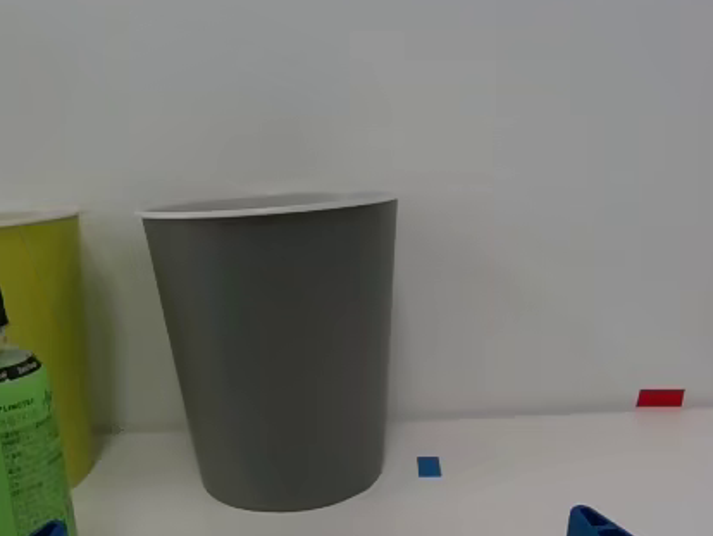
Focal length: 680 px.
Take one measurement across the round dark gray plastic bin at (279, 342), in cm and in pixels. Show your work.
Physical span ≈ 16.4 cm
Edges: (175, 360), (388, 346)
Apparent span = √((388 - 175)² + (360 - 346)²) = 213 px
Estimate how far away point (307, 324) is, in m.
0.463
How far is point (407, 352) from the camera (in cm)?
66.0
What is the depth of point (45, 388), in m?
0.359
